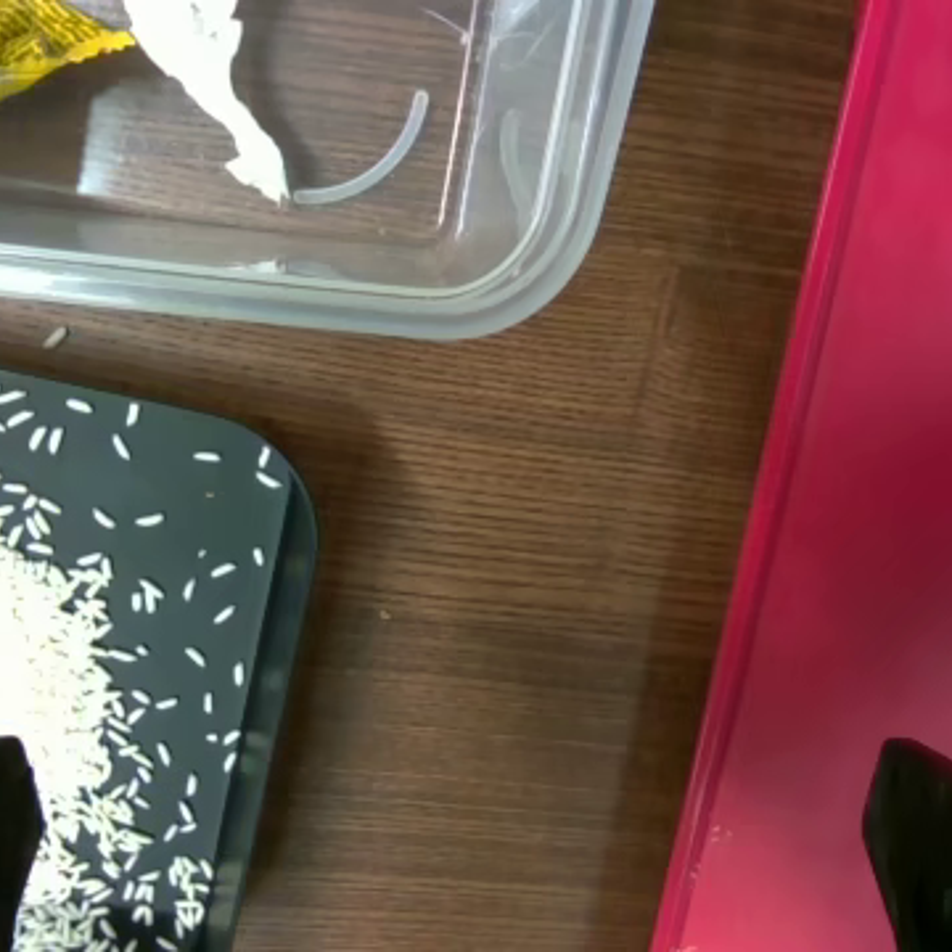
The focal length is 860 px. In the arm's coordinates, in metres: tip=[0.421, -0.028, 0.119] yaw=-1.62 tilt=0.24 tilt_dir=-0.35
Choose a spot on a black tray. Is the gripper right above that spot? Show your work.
Black tray: at (231, 503)
Going straight down, the gripper lands at: (420, 495)
Offset right in the picture ≈ -0.047 m
Offset up in the picture ≈ -0.001 m
Picture right, in the arm's axes = (cos(yaw), sin(yaw)) = (cos(-1.62), sin(-1.62)) = (-0.049, -0.999)
Picture up, in the arm's axes = (-sin(yaw), cos(yaw)) = (0.999, -0.049)
Move = offset right × picture right + offset up × picture up = -0.047 × (-0.049, -0.999) + (-0.001) × (0.999, -0.049) = (0.001, 0.047) m
New position = tip + move = (0.421, -0.028) + (0.001, 0.047) = (0.422, 0.019) m
Length of the move = √(0.001² + 0.047²) = 0.047 m
Lined up (within 0.02 m)? 0.047 ≥ 0.02, so no
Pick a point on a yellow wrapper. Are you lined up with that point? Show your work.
Yellow wrapper: at (30, 40)
Going straight down, the gripper lands at: (420, 495)
Offset right in the picture ≈ -0.081 m
Offset up in the picture ≈ 0.100 m
Picture right, in the arm's axes = (cos(yaw), sin(yaw)) = (cos(-1.62), sin(-1.62)) = (-0.049, -0.999)
Picture up, in the arm's axes = (-sin(yaw), cos(yaw)) = (0.999, -0.049)
Move = offset right × picture right + offset up × picture up = -0.081 × (-0.049, -0.999) + 0.100 × (0.999, -0.049) = (0.104, 0.076) m
New position = tip + move = (0.421, -0.028) + (0.104, 0.076) = (0.525, 0.048) m
Length of the move = √(0.104² + 0.076²) = 0.129 m
Lined up (within 0.02 m)? 0.129 ≥ 0.02, so no
